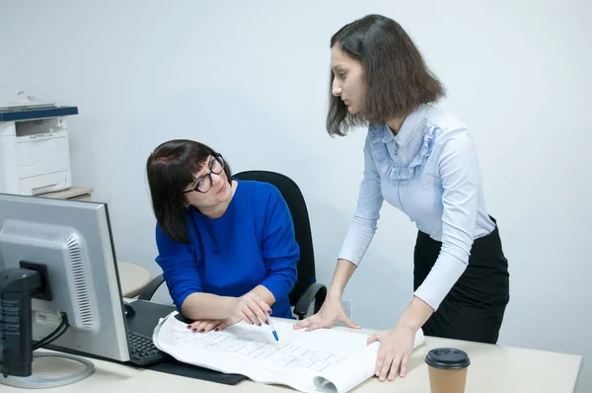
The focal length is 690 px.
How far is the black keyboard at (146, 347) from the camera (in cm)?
162.2
